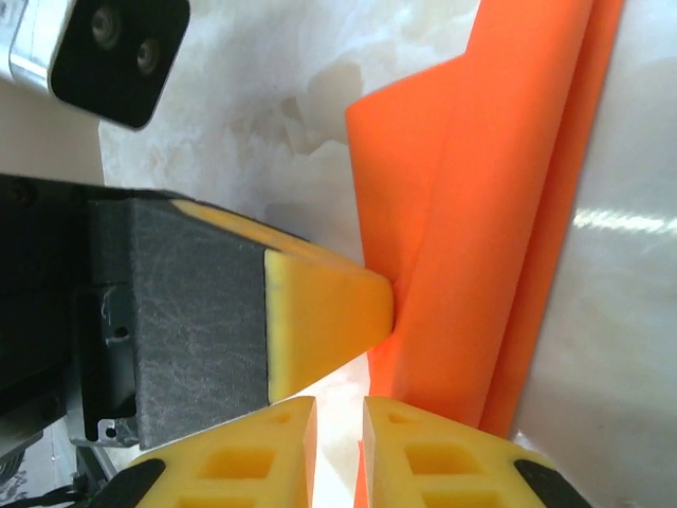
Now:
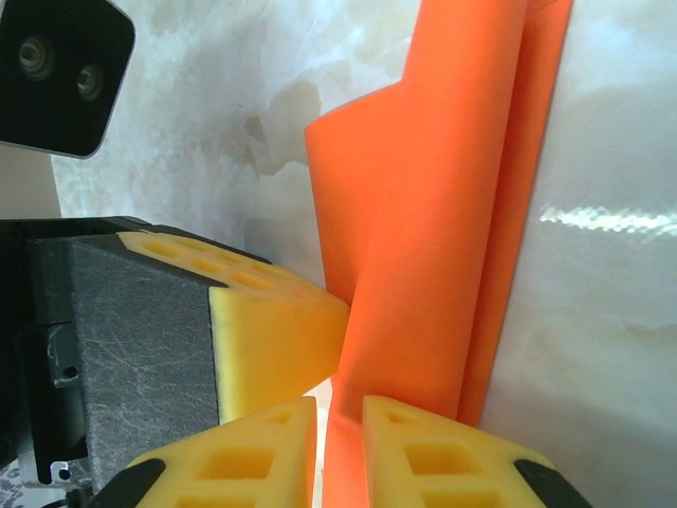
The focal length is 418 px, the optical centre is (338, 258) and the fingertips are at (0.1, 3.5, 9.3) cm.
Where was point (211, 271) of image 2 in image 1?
[261, 238]
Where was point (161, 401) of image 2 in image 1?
[212, 361]
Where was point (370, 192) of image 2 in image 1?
[415, 167]
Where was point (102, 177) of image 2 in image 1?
[120, 161]
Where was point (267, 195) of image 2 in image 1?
[302, 174]
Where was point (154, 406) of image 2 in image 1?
[205, 366]
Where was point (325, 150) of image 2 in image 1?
[368, 128]
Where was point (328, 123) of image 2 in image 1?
[373, 100]
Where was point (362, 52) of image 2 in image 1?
[409, 31]
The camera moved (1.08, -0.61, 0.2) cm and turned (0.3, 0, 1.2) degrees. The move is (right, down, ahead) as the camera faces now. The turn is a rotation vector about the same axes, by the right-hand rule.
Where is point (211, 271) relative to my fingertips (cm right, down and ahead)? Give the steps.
Match in image 1: (261, 238)
Lens distortion: small
Without the rotation = (261, 238) rotated by (-0.3, 0, -1.2) degrees = (261, 242)
Disparity in x = 261 - 211 = 50 px
Pixels from centre = 261 - 338 = -77 px
Depth = (focal length × move right - pixels from centre × move ahead) / disparity = (418 × 1.08 - (-77) × 0.2) / 50 = (451.44 - (-15.4)) / 50 = 466.84 / 50 = 9.3 cm
Right of the camera = (x - centre x) × depth / focal length = (211 - 338) × 9.3 / 418 = -2.8 cm
Down from the camera = (y - centre y) × depth / focal length = (271 - 258) × 9.3 / 418 = 0.3 cm
Offset = (right, down, depth) - fingertips = (-2.8, 0.3, 9.3) - (0.1, 3.5, 9.3) = (-2.9, -3.2, 0.0) cm
Between the fingers? no
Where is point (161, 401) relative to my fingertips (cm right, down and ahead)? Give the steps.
Match in image 1: (212, 361)
Lens distortion: small
Without the rotation = (212, 361) rotated by (-0.3, 0, -1.2) degrees = (214, 366)
Disparity in x = 214 - 161 = 53 px
Pixels from centre = 214 - 338 = -124 px
Depth = (focal length × move right - pixels from centre × move ahead) / disparity = (418 × 1.08 - (-124) × 0.2) / 53 = (451.44 - (-24.8)) / 53 = 476.24 / 53 = 9.0 cm
Right of the camera = (x - centre x) × depth / focal length = (161 - 338) × 9.0 / 418 = -3.8 cm
Down from the camera = (y - centre y) × depth / focal length = (401 - 258) × 9.0 / 418 = 3.1 cm
Offset = (right, down, depth) - fingertips = (-3.8, 3.1, 9.0) - (0.1, 3.5, 9.3) = (-3.9, -0.4, -0.3) cm
Between the fingers? maybe
